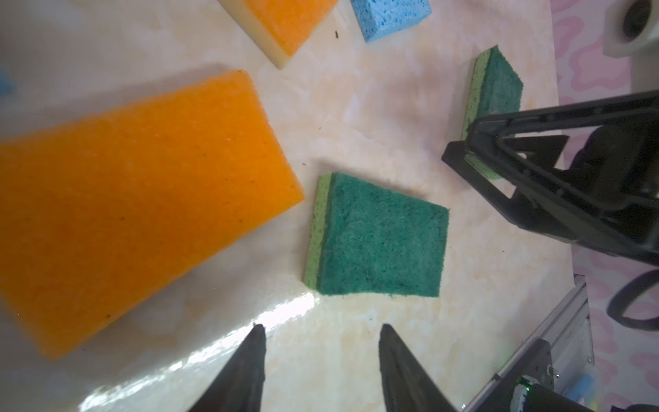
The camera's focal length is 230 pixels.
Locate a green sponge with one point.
[378, 235]
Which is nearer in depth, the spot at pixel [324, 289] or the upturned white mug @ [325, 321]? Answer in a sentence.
I can't tell, because I don't see any upturned white mug.
